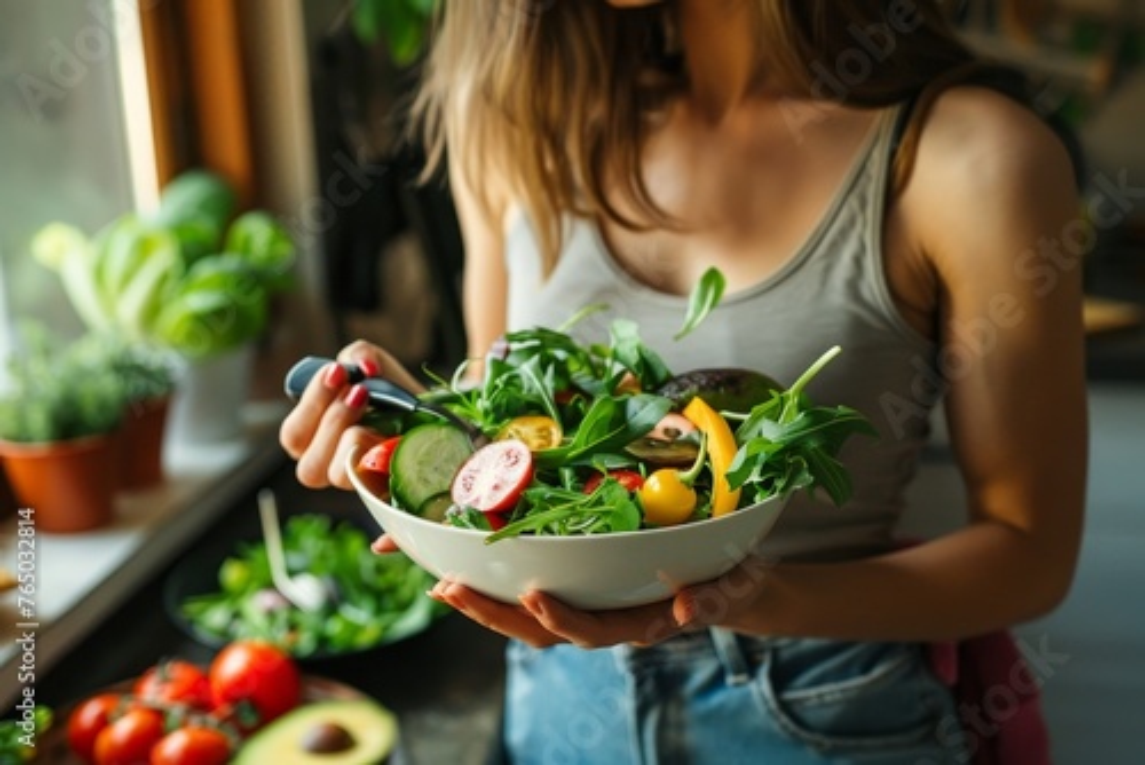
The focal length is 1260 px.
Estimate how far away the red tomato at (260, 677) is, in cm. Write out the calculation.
Opposite edges: (209, 682), (300, 682)
True size ≈ 6.8 cm
Size in pixels = 300 − 209 = 91 px
Depth = focal length × true size / size in pixels = 1260 × 6.8 / 91 = 94.2 cm
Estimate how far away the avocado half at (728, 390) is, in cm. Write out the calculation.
Opposite edges: (663, 384), (782, 390)
True size ≈ 5.7 cm
Size in pixels = √((782 − 663)² + (390 − 384)²) = 119 px
Depth = focal length × true size / size in pixels = 1260 × 5.7 / 119 = 60.4 cm
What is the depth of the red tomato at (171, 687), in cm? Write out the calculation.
Opposite edges: (133, 688), (210, 692)
True size ≈ 5.8 cm
Size in pixels = √((210 − 133)² + (692 − 688)²) = 77 px
Depth = focal length × true size / size in pixels = 1260 × 5.8 / 77 = 94.9 cm
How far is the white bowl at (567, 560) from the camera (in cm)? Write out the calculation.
Opposite edges: (347, 475), (779, 516)
True size ≈ 18.0 cm
Size in pixels = √((779 − 347)² + (516 − 475)²) = 434 px
Depth = focal length × true size / size in pixels = 1260 × 18.0 / 434 = 52.3 cm
